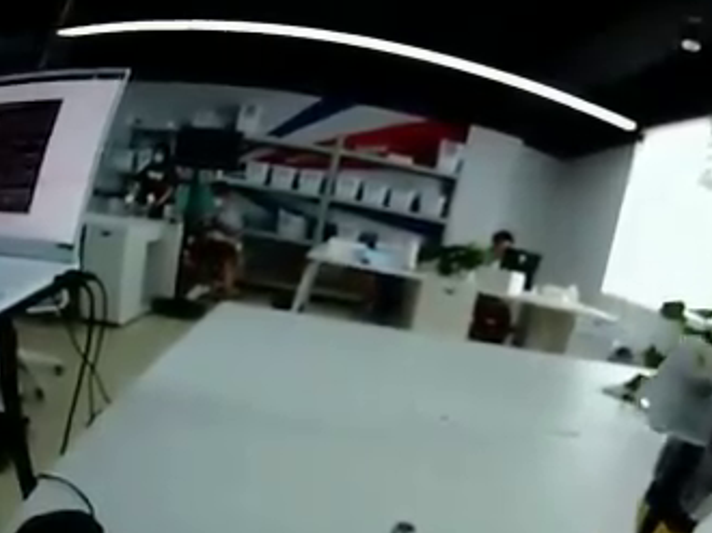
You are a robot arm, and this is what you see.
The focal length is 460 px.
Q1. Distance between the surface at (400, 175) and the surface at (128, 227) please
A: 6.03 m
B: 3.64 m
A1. B

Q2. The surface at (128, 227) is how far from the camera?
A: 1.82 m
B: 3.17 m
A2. B

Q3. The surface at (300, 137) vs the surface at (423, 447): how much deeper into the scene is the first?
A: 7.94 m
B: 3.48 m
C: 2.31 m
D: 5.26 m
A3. D

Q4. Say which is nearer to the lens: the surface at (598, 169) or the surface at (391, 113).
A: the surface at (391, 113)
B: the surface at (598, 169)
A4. B

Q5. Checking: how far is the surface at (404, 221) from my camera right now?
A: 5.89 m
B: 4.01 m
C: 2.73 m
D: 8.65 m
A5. A

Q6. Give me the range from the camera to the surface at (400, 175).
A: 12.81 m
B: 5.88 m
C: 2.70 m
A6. B

